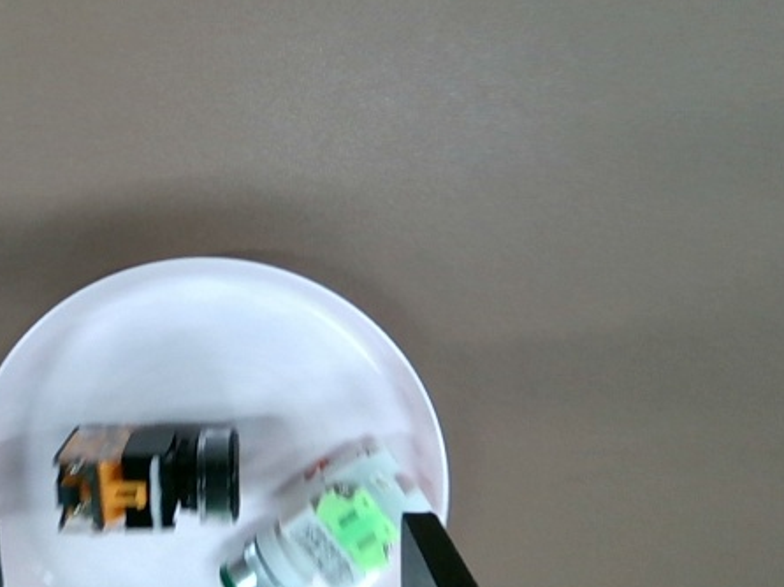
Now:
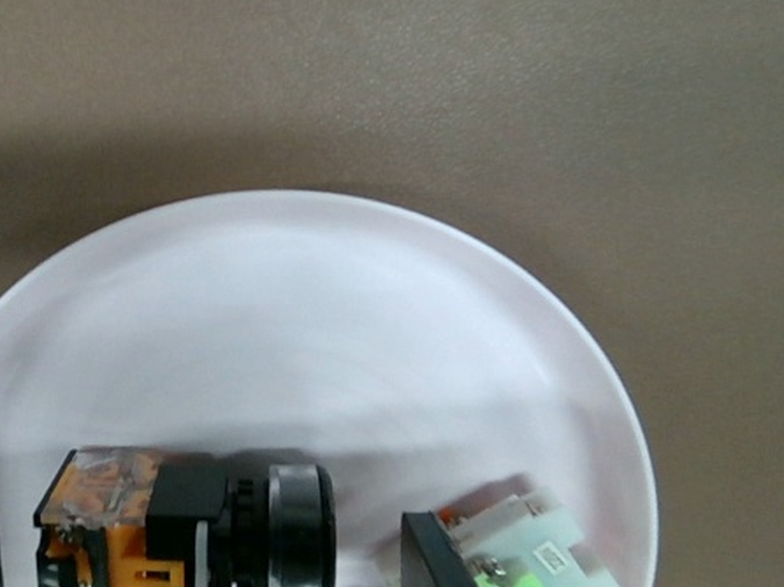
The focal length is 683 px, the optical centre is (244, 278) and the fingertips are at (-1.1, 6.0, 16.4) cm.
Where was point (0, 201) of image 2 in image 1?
[29, 263]
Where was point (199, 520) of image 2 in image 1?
[153, 458]
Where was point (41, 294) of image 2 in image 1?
[54, 326]
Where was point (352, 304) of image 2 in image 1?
[254, 327]
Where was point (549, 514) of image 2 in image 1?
[380, 454]
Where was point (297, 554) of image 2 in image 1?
[214, 482]
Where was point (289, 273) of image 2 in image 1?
[213, 308]
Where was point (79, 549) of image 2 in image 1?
[82, 479]
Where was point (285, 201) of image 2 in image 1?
[210, 264]
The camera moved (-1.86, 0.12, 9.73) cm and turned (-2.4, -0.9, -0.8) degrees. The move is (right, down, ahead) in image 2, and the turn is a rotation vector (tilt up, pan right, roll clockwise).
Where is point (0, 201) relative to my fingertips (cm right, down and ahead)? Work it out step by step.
Match in image 1: (29, 263)
Lens distortion: small
With the camera's turn undone = (29, 263) rotated by (2.4, 0.9, 0.8) degrees = (41, 232)
Parallax in x = 41 - 0 = 41 px
Pixels from centre = 41 - 244 = -203 px
Depth = (focal length × move right - pixels from centre × move ahead) / parallax = (683 × (-1.86) - (-203) × 9.73) / 41 = (-1270.38 - (-1975.19)) / 41 = 704.81 / 41 = 17.2 cm
Right of the camera = (x - centre x) × depth / focal length = (0 - 244) × 17.2 / 683 = -6.1 cm
Down from the camera = (y - centre y) × depth / focal length = (201 - 278) × 17.2 / 683 = -1.9 cm
Offset = (right, down, depth) - fingertips = (-6.1, -1.9, 17.2) - (-1.1, 6.0, 16.4) = (-5.0, -7.9, 0.8) cm
Between the fingers? no
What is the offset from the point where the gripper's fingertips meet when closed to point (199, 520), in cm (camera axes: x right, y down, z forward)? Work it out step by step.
Match in image 1: (153, 458)
Lens distortion: small
With the camera's turn undone = (153, 458) rotated by (2.4, 0.9, 0.8) degrees = (162, 426)
Parallax in y = 426 - 520 = -94 px
Pixels from centre = 426 - 278 = 148 px
Depth = (focal length × move down - pixels from centre × move ahead) / parallax = (683 × 0.12 - 148 × 9.73) / (-94) = (81.96 - 1440.04) / (-94) = -1358.08 / (-94) = 14.4 cm
Right of the camera = (x - centre x) × depth / focal length = (199 - 244) × 14.4 / 683 = -0.9 cm
Down from the camera = (y - centre y) × depth / focal length = (520 - 278) × 14.4 / 683 = 5.1 cm
Offset = (right, down, depth) - fingertips = (-0.9, 5.1, 14.4) - (-1.1, 6.0, 16.4) = (0.2, -0.9, -2.0) cm
Between the fingers? maybe
